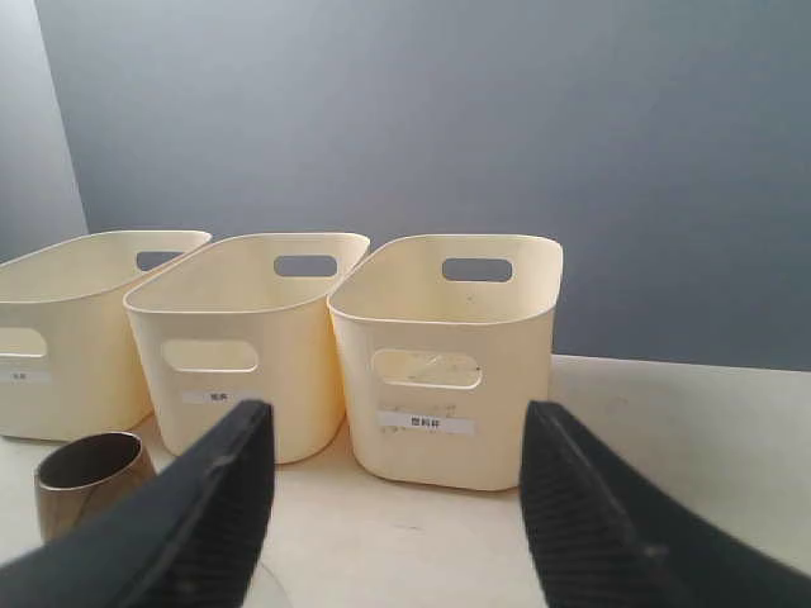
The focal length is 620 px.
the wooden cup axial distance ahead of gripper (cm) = 22
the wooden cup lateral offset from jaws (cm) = 19 left
